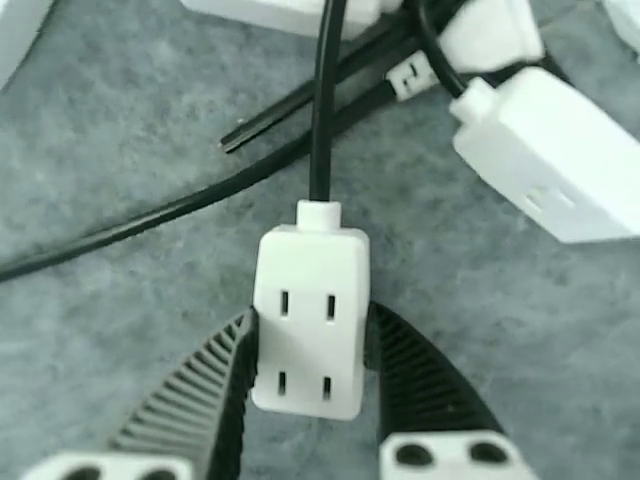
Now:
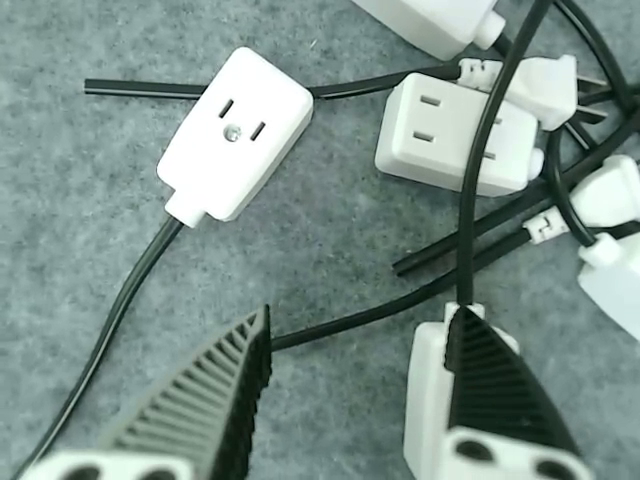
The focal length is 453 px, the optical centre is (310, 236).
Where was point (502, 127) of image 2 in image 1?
out of view
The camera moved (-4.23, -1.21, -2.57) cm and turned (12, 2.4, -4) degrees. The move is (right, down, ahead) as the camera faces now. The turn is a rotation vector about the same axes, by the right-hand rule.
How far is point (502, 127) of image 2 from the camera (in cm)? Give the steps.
Same point in image 1: out of view, so can't triangulate
Depth ~ 12.7 cm
